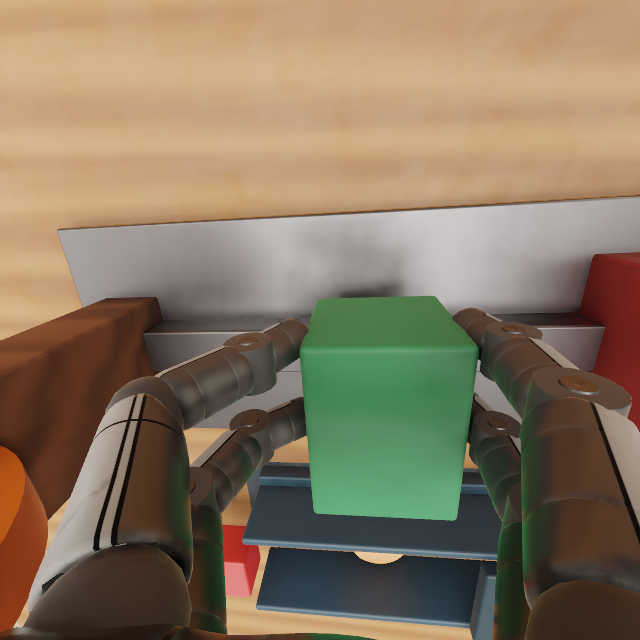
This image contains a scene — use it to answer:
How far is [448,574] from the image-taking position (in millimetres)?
268

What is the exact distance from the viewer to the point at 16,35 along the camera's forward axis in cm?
18.3

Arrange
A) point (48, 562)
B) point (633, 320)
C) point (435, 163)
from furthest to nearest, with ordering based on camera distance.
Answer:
point (435, 163) → point (633, 320) → point (48, 562)

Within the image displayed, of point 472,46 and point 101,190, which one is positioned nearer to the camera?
point 472,46

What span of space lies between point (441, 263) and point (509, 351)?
110 millimetres

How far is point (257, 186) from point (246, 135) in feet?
0.094

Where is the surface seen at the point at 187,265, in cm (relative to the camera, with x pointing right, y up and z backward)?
(-8.7, 3.6, -20.7)

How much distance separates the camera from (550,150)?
6.98 inches

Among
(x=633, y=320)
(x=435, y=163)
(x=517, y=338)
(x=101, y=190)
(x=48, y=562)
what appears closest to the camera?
(x=48, y=562)

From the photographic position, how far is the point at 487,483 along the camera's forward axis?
0.329ft

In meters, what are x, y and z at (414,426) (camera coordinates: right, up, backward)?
(0.034, -0.039, -0.115)

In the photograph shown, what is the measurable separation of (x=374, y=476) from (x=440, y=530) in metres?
0.148

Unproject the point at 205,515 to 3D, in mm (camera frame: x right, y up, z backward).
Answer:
(-32, -54, -87)

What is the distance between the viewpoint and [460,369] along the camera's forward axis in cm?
10.5

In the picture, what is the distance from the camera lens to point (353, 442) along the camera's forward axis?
0.120 metres

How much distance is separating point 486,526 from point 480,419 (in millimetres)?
167

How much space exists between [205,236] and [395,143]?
127 millimetres

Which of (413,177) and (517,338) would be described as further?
(413,177)

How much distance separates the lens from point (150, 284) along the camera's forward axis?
0.703 ft

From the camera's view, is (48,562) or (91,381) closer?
(48,562)

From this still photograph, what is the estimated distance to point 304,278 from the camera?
202 mm

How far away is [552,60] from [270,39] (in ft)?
0.488

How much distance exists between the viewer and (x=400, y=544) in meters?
0.218
